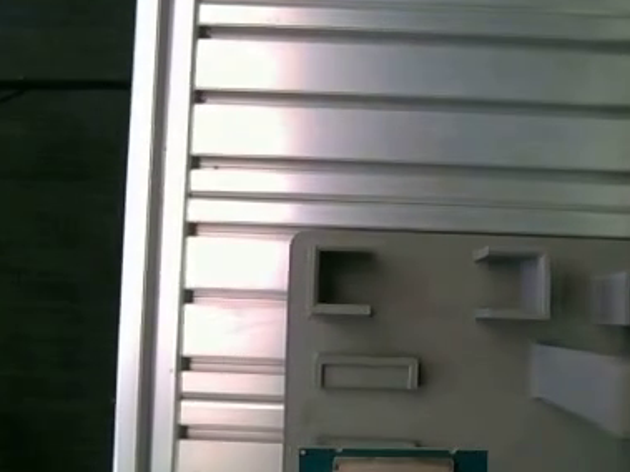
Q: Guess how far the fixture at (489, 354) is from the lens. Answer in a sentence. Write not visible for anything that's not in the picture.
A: The camera is separated from the fixture at (489, 354) by 372 mm.
